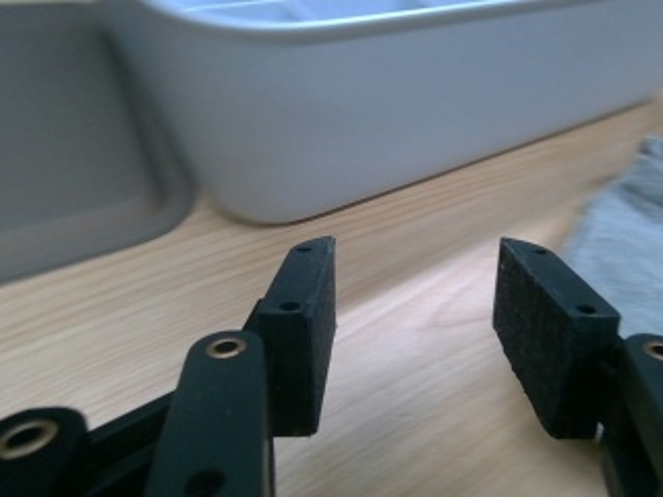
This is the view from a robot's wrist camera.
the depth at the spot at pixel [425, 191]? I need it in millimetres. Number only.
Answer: 197
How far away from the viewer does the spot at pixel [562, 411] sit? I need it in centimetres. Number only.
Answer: 7.2
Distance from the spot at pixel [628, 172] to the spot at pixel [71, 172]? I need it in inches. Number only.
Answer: 9.5
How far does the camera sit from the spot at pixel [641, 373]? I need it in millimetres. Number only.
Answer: 58
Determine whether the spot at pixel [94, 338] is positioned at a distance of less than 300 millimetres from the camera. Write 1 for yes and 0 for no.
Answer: 1
